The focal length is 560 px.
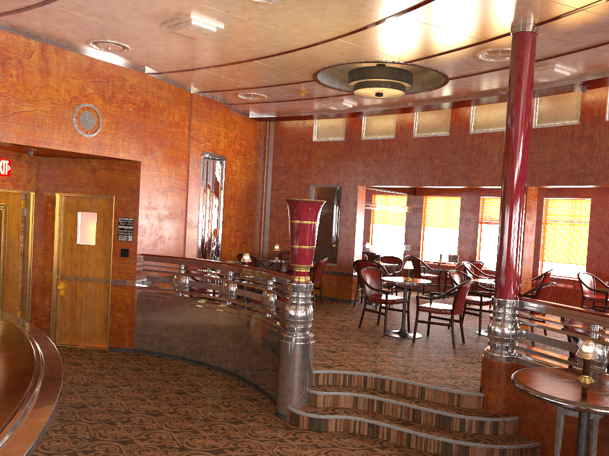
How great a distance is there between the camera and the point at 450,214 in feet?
38.4

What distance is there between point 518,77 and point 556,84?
213 cm

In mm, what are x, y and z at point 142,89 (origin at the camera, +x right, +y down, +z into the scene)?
(-2032, -1735, 7146)

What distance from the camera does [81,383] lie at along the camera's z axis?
5.86m

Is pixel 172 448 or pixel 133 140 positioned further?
pixel 133 140

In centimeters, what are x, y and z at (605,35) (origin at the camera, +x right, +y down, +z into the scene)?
(265, -169, 499)

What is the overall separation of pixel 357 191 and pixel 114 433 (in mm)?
6198

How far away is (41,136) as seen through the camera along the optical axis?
6.08 metres

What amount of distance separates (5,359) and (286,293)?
309 cm

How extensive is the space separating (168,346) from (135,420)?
217cm

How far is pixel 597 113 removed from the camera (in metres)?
6.99

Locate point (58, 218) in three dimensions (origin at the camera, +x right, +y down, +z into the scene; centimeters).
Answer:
(-319, -12, 737)

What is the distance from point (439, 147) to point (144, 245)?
469 centimetres

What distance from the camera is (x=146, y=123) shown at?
7.24 metres

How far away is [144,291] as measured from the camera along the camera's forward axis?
728 centimetres

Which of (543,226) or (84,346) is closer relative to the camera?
(84,346)

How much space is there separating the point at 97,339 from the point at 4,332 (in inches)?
159

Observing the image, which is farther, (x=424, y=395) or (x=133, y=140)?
(x=133, y=140)

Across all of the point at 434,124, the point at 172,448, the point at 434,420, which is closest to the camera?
the point at 172,448

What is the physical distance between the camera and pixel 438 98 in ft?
25.7

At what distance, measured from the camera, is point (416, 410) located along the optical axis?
489cm

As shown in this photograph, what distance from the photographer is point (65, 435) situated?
4.52 metres

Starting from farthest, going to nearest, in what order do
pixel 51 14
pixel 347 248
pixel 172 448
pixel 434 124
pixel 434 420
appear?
pixel 347 248
pixel 434 124
pixel 51 14
pixel 434 420
pixel 172 448
